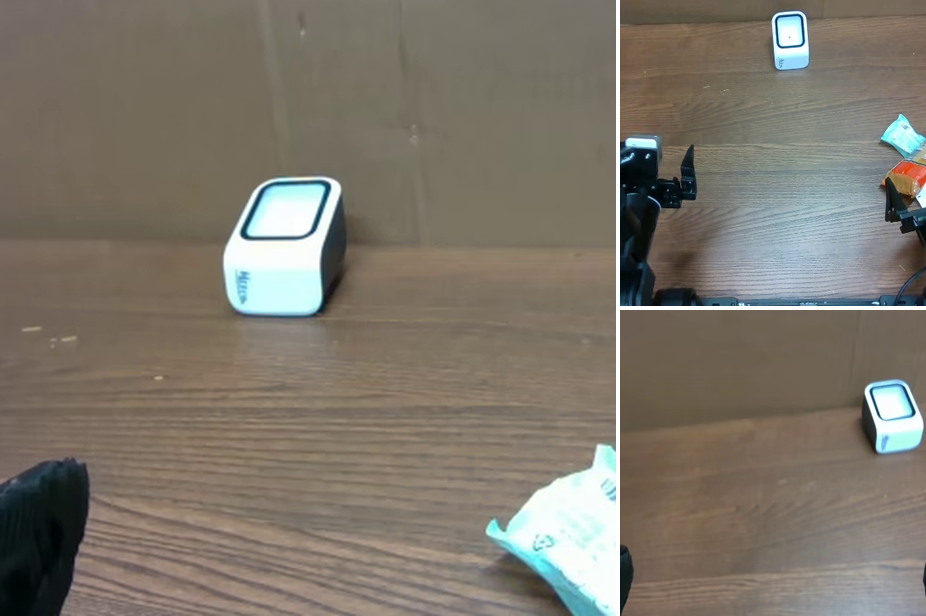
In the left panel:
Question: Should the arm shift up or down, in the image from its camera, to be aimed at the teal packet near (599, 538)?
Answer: down

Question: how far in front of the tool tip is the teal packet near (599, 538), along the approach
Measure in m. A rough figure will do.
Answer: 0.12 metres

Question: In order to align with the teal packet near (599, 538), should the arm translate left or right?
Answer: right

